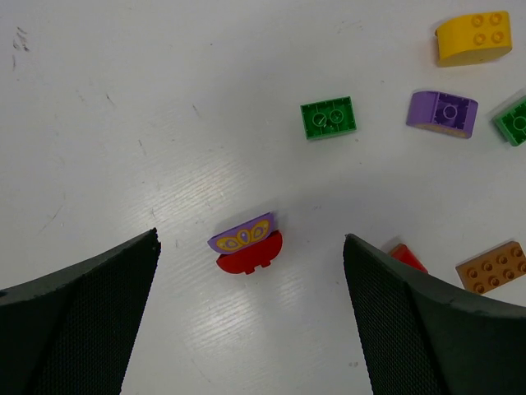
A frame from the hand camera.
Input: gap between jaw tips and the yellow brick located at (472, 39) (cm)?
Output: 28.2 centimeters.
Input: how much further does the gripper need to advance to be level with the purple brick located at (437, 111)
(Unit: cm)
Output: 17.4 centimeters.
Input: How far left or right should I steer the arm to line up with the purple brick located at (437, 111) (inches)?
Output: Right by 6.6 inches.
